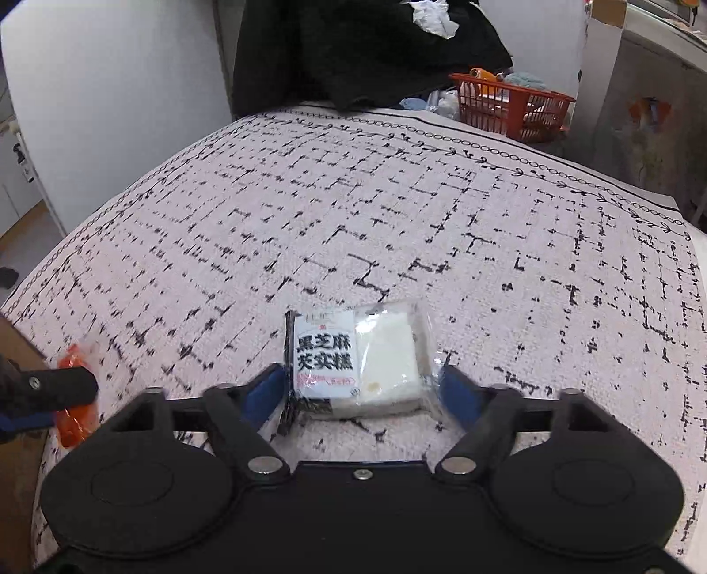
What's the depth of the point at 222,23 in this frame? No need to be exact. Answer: 0.93 m
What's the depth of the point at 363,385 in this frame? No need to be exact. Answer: 0.13 m
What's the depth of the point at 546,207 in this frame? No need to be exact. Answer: 0.24 m
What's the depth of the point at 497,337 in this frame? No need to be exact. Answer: 0.16 m
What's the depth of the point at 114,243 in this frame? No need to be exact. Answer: 0.27 m
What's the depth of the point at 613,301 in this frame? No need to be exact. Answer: 0.17 m
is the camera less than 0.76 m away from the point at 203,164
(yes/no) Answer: yes
